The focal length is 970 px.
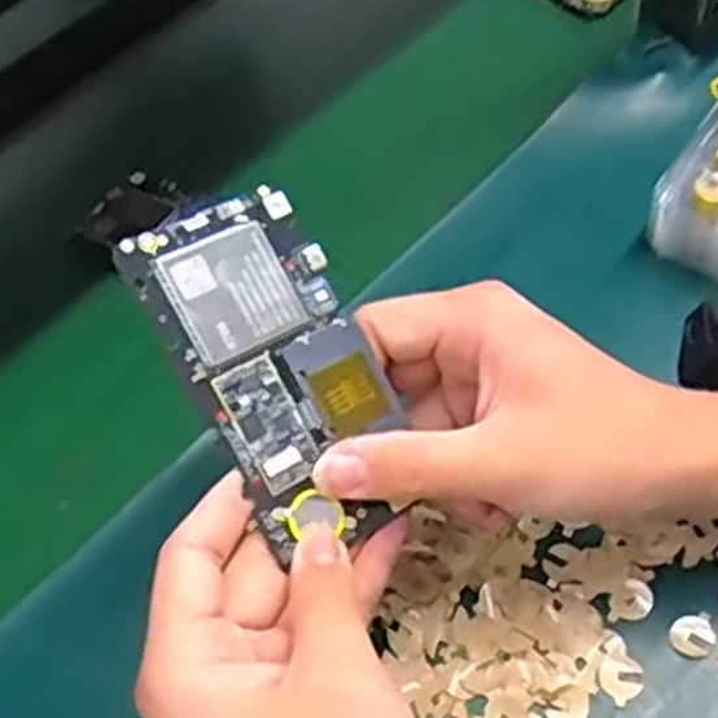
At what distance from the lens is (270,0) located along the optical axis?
2.799ft

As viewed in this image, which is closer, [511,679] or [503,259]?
[511,679]

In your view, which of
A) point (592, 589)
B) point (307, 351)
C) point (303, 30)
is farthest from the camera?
point (303, 30)

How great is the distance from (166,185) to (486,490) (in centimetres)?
34.1

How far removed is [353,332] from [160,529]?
15.5 cm

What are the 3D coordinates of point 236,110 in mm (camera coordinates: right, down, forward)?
(-107, -216, 889)

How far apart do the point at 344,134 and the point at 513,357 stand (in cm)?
31.8

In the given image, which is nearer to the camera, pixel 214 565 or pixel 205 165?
pixel 214 565

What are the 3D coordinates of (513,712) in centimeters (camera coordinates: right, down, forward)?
(6.1, 13.9, 37.1)

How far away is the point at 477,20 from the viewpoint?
2.188ft

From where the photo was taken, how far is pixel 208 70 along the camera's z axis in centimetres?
86.4

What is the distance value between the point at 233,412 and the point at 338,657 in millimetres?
95

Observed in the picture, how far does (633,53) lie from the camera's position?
0.586m

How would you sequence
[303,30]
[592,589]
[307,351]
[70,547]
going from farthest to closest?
[303,30]
[70,547]
[592,589]
[307,351]

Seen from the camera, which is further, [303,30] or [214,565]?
[303,30]

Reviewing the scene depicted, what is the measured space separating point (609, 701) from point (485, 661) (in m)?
0.051

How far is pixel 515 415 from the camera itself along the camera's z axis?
0.326 m

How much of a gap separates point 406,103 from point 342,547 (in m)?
0.377

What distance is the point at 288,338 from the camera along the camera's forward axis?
34.5 centimetres

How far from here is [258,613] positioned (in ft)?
1.029

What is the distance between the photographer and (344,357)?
34.8 cm

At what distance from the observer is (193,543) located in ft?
1.017

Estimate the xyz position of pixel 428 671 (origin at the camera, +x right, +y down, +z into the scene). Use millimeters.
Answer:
(28, 127, 384)
